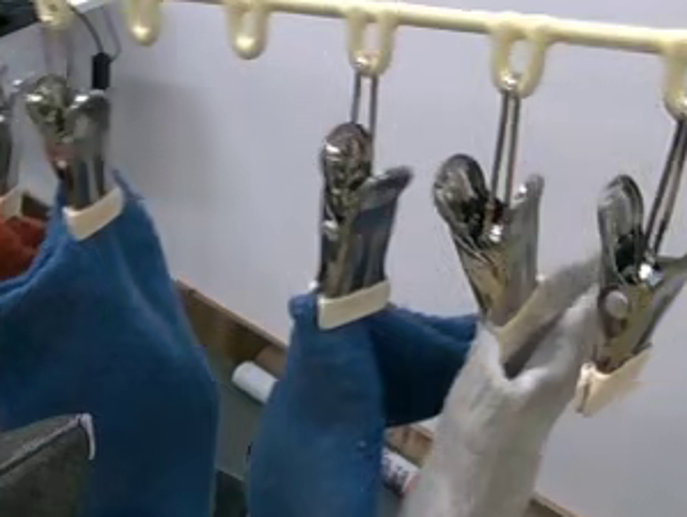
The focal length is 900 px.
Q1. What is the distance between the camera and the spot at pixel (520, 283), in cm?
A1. Roughly 20.0 centimetres.

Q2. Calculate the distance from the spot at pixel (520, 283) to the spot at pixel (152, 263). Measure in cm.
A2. That's roughly 14.7 centimetres.

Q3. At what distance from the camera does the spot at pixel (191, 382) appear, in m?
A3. 0.307 metres, roughly.

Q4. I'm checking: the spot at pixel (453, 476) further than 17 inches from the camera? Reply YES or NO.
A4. NO

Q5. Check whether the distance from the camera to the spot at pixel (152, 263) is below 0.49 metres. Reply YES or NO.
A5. YES

